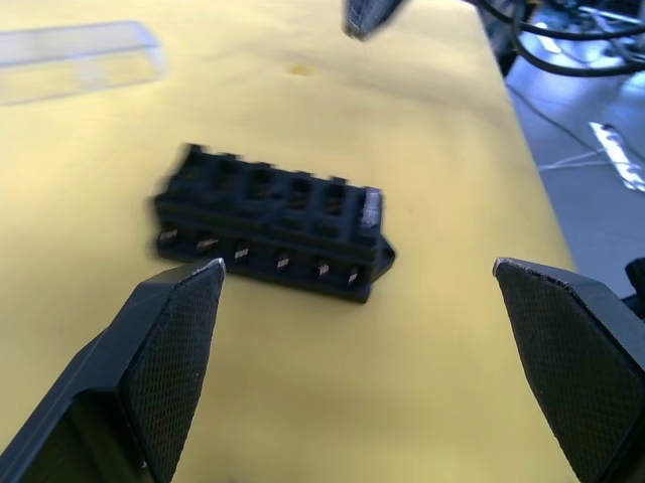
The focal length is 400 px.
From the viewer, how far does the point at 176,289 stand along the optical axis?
0.246ft

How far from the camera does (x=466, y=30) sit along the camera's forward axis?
0.393 m

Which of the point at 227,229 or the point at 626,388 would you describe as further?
the point at 227,229

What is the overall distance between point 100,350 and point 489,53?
407 millimetres

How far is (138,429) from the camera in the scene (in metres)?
0.060

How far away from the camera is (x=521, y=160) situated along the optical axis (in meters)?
0.260

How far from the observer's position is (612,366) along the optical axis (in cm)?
6.2

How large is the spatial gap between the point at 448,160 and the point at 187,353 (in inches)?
8.22

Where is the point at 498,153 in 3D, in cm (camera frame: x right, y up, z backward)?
(11.5, 5.6, -25.9)

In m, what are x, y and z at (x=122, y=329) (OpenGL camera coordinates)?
(-0.033, -0.015, -0.065)

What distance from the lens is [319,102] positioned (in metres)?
0.264

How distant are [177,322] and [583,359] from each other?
0.072m

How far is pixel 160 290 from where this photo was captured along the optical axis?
7.4cm

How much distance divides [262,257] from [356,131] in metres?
0.122

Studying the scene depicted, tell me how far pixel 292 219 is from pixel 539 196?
0.164m

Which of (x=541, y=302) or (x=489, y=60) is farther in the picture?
(x=489, y=60)

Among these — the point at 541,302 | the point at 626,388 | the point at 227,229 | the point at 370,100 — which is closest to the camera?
the point at 626,388

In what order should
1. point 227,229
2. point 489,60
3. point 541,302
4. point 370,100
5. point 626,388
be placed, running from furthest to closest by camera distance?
point 489,60, point 370,100, point 227,229, point 541,302, point 626,388

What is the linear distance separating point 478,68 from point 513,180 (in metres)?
0.148

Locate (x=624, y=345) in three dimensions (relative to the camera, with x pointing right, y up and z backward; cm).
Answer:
(4.8, -1.7, -6.2)

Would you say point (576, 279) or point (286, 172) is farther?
point (286, 172)

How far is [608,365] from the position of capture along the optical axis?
62 mm

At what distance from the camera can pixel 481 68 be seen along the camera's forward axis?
1.120 feet
